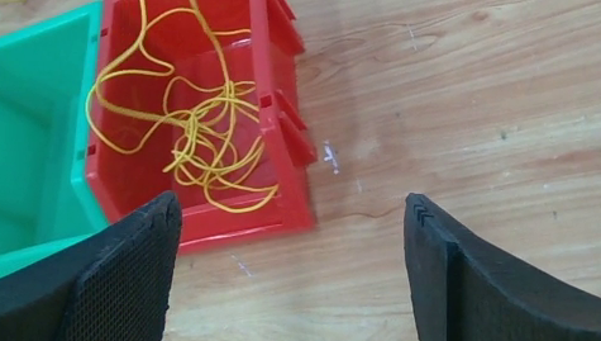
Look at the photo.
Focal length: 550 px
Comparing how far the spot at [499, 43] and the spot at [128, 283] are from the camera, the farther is the spot at [499, 43].
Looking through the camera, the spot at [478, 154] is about 32 cm away.
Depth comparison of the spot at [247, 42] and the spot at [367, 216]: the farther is the spot at [247, 42].
